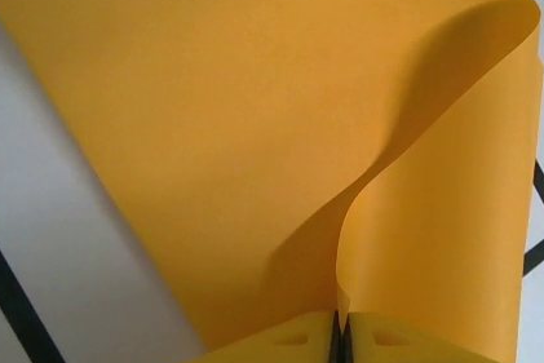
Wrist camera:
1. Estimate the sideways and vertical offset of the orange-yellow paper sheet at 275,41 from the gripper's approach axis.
left: 13 millimeters, up: 47 millimeters
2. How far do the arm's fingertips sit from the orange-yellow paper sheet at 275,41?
57 millimeters
